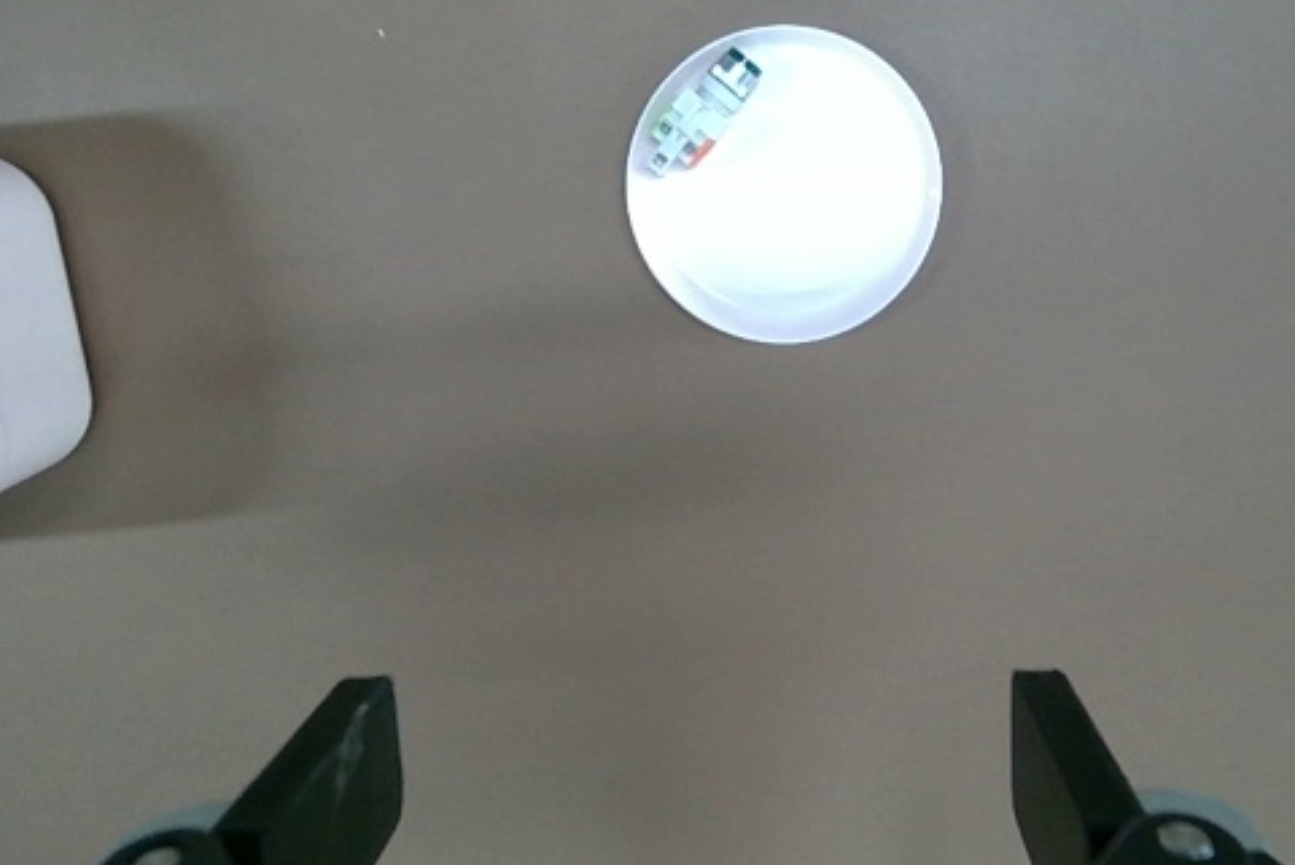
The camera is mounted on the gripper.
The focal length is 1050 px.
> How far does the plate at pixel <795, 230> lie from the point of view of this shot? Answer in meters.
approximately 0.626 m
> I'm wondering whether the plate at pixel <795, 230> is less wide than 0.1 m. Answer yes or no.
no
